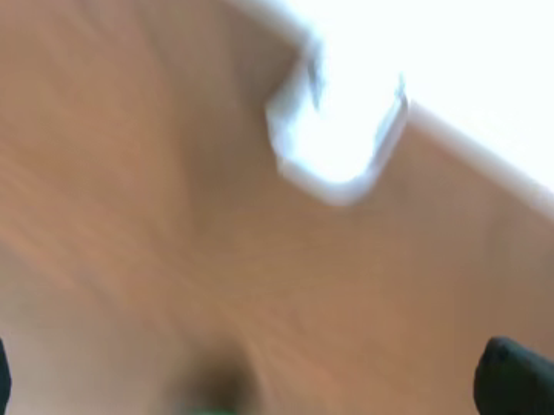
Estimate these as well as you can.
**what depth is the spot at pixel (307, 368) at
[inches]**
18.9 in

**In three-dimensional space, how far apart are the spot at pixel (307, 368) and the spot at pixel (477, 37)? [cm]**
34.8 cm

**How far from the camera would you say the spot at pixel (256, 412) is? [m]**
0.451 m

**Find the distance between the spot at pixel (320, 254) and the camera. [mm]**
514 mm

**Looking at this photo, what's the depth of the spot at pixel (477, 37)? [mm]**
472 mm

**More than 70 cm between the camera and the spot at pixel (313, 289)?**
nope

